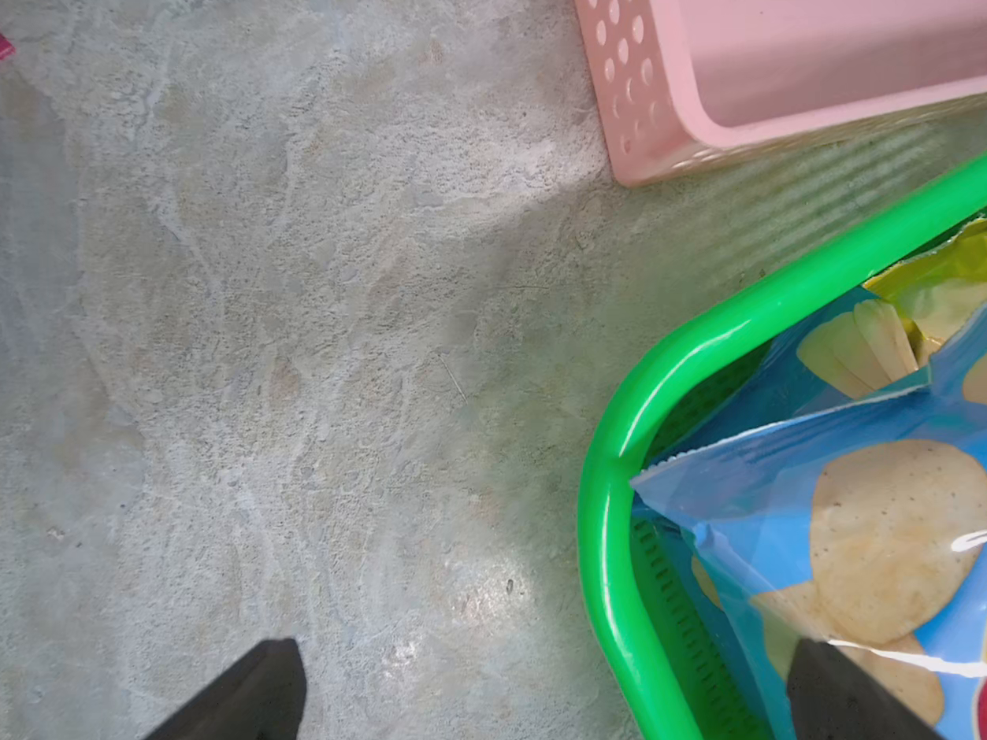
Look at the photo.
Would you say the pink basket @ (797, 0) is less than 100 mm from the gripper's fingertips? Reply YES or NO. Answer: NO.
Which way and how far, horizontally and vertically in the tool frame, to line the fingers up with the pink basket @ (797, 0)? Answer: Right: 128 mm, up: 118 mm.
